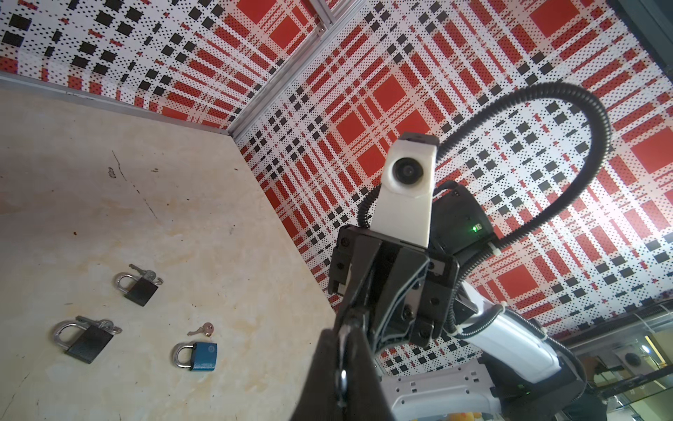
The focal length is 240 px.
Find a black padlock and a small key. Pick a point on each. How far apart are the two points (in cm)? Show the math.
Black padlock: pixel (92, 341), depth ≈ 28.8 cm
Small key: pixel (206, 329), depth ≈ 40.8 cm
Difference across the image ≈ 8.4 cm
Depth difference = 40.8 - 28.8 = 12.0 cm
Straight-line distance = √(difference across the image² + depth difference²) = √(8.4² + 12.0²) = 14.6 cm
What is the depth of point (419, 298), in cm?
17.9
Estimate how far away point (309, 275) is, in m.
0.721
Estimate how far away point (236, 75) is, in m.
0.669
